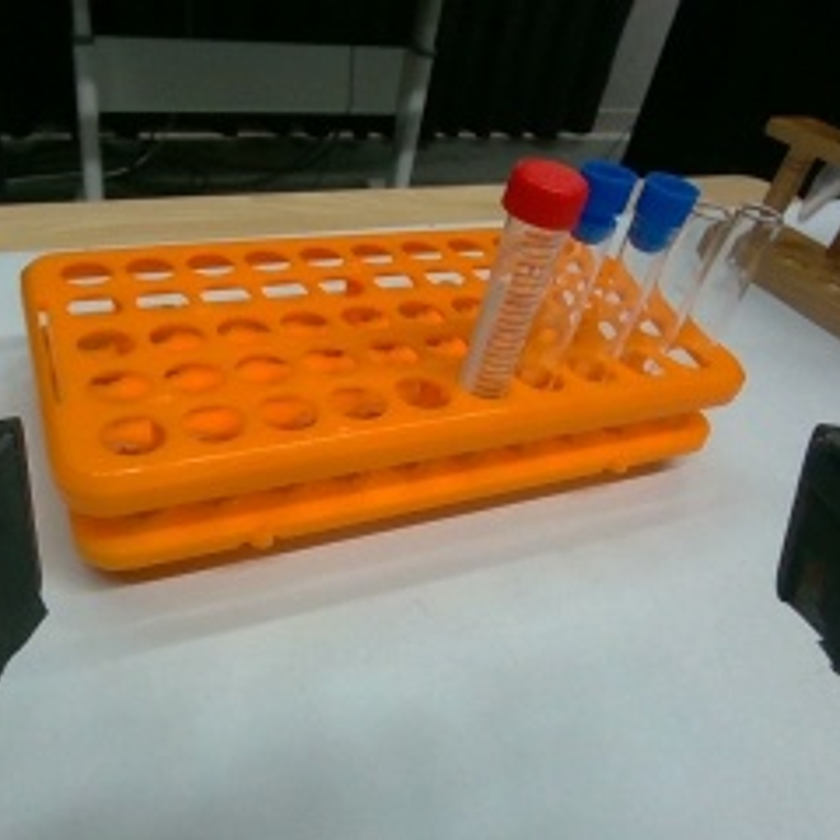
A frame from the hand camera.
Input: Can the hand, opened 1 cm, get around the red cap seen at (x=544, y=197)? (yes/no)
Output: No.
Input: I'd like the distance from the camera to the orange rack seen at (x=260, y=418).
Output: 22.3 cm.
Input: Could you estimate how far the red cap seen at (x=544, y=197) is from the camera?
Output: 19.8 cm.
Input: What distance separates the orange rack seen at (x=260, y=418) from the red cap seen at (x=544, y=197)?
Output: 9.9 cm.
